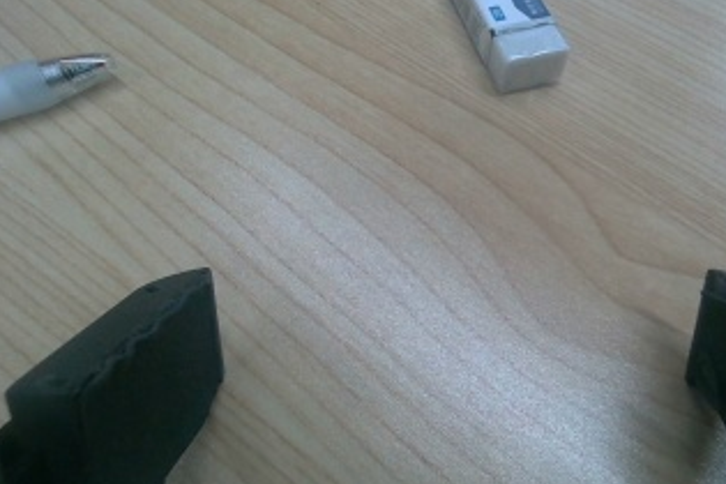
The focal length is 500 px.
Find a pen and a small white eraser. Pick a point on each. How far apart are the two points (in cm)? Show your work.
Pen: at (28, 86), depth ~ 12.3 cm
Small white eraser: at (512, 33), depth ~ 12.6 cm
Difference across the image ~ 12.1 cm
Depth difference = 12.6 - 12.3 = 0.3 cm
Total distance = sqrt(difference across the image**2 + depth difference**2) = sqrt(12.1**2 + 0.3**2) = 12.1 cm
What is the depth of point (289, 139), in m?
0.125
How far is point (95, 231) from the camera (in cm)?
11.3
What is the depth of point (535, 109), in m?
0.129
